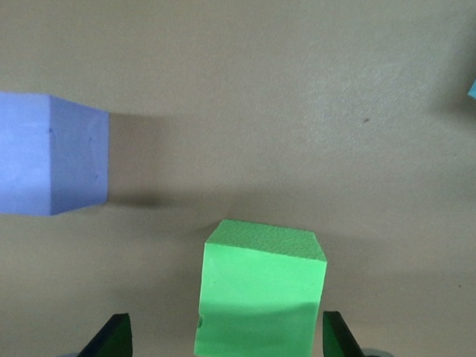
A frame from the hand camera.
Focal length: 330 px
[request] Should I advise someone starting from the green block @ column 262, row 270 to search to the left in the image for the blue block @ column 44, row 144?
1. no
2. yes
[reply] 2.
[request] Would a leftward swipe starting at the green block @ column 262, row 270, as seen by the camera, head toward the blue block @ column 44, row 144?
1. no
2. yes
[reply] 2.
